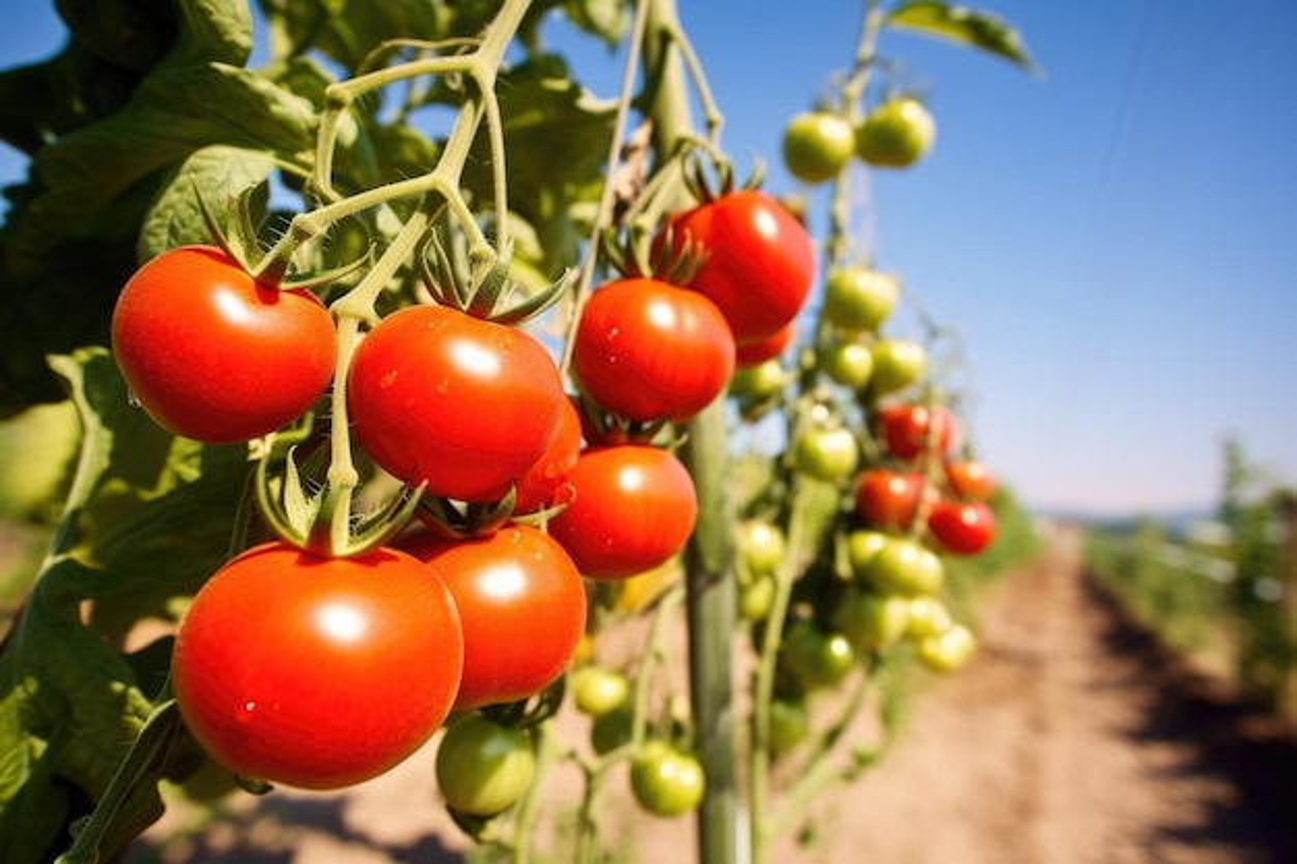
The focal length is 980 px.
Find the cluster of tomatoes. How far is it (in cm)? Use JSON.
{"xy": [460, 446], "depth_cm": 23.8}
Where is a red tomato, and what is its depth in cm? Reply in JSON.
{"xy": [318, 664], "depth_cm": 21.1}
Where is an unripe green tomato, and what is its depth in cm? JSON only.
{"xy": [483, 765], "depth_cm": 35.5}
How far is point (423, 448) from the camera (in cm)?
23.9
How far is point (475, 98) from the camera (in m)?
0.272
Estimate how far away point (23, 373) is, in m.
0.458
